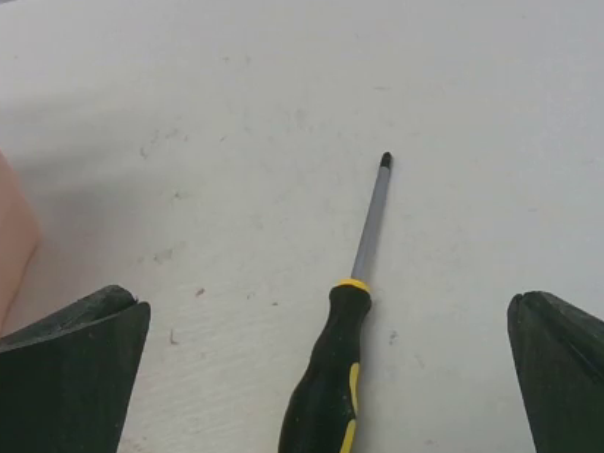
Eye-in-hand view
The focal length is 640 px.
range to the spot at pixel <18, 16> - 22 in
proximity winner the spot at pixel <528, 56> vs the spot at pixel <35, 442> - the spot at pixel <35, 442>
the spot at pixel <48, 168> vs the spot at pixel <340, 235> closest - the spot at pixel <340, 235>
